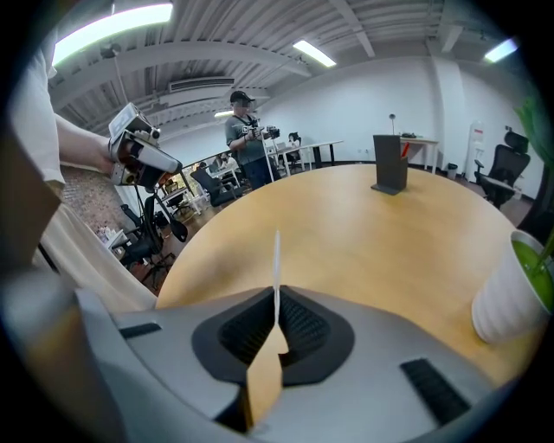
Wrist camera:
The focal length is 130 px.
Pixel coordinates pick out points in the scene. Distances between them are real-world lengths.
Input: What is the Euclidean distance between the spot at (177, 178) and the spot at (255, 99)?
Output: ~4.29 metres
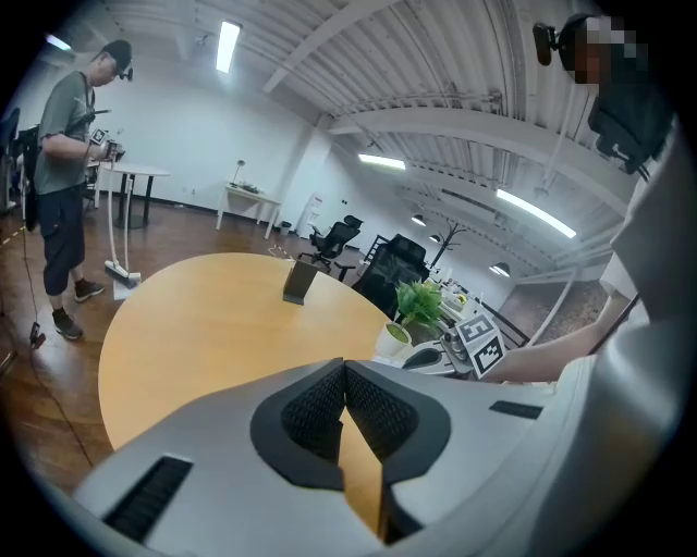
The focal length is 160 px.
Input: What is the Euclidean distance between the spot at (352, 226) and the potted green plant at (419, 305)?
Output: ~2.24 metres
